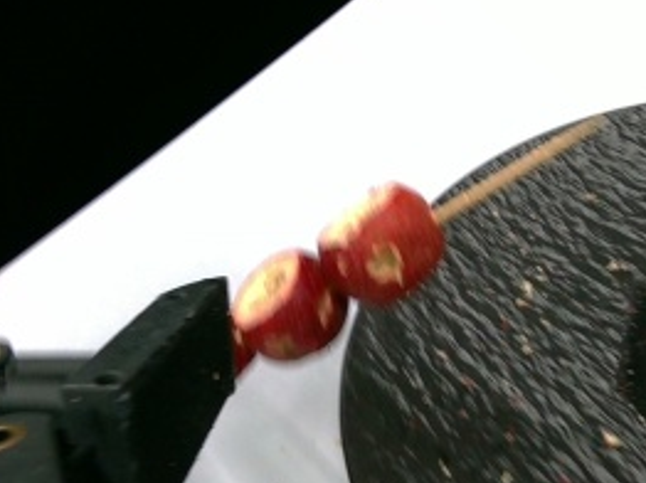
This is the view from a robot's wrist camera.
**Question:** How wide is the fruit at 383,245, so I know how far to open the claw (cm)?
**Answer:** I'd say 3.1 centimeters.

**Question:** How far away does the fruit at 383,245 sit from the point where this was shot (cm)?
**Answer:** Looks like 12.7 centimeters.

